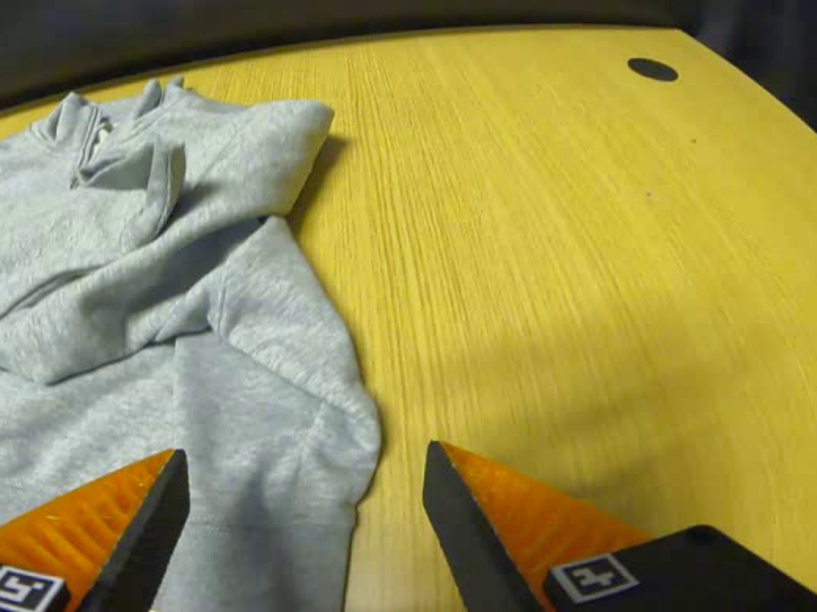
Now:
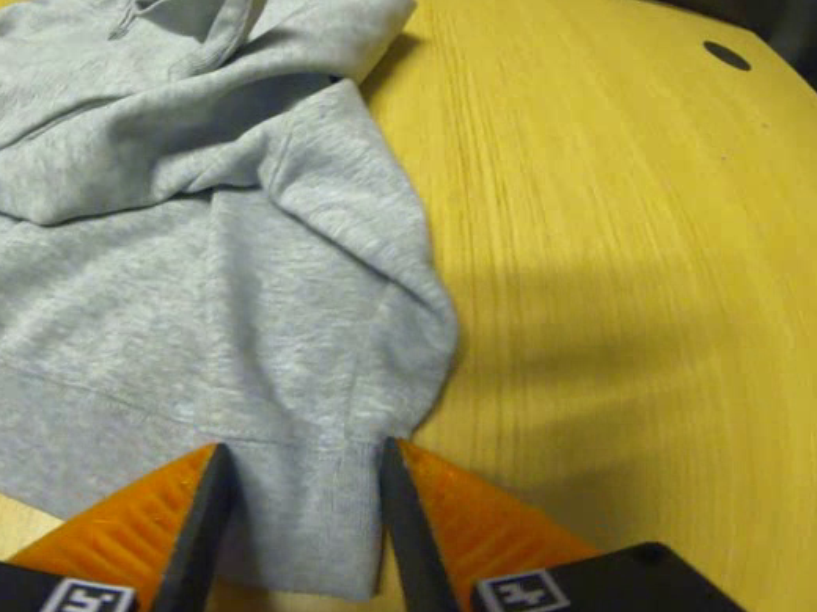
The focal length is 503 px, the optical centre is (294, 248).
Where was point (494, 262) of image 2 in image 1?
[419, 361]
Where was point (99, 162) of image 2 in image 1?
[79, 333]
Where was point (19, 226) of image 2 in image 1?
[28, 385]
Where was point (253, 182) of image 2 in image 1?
[205, 327]
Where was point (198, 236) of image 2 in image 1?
[169, 377]
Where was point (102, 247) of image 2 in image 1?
[97, 394]
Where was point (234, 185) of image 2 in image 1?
[191, 331]
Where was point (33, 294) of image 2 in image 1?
[51, 437]
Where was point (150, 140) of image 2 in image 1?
[116, 305]
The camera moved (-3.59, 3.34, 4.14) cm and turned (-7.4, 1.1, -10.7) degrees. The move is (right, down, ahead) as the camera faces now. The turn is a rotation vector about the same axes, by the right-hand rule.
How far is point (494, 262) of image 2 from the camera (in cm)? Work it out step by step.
Same point in image 1: (419, 361)
Lens distortion: too large to triangulate
Depth by eye ≈ 19.0 cm
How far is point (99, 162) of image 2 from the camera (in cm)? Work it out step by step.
Same point in image 1: (79, 333)
Lens distortion: too large to triangulate
Depth by eye ≈ 18.9 cm
